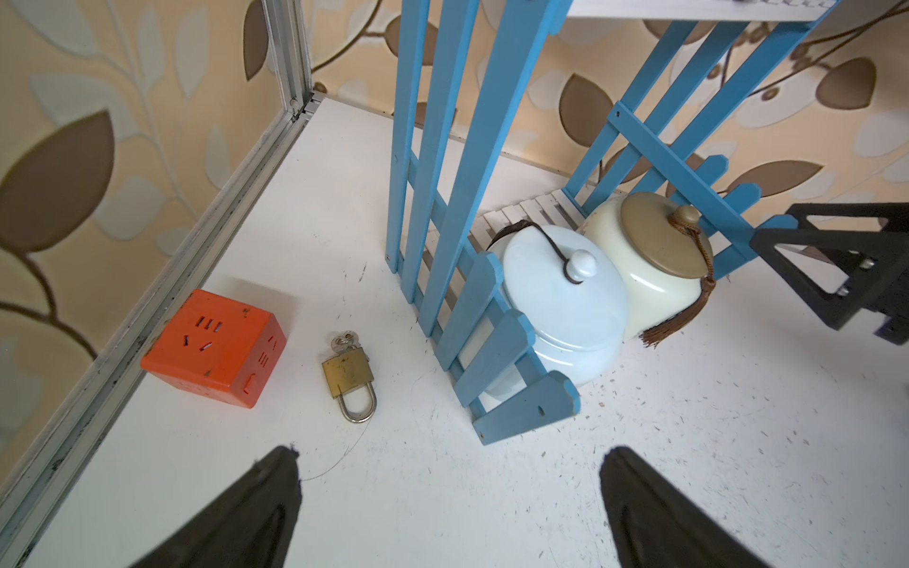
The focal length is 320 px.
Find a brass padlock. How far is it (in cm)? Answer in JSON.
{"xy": [348, 373], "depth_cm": 27.7}
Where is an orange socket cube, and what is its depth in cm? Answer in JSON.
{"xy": [219, 346], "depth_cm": 22.0}
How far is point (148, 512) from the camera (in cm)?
21.5
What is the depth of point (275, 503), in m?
0.084
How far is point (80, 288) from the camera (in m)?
0.254
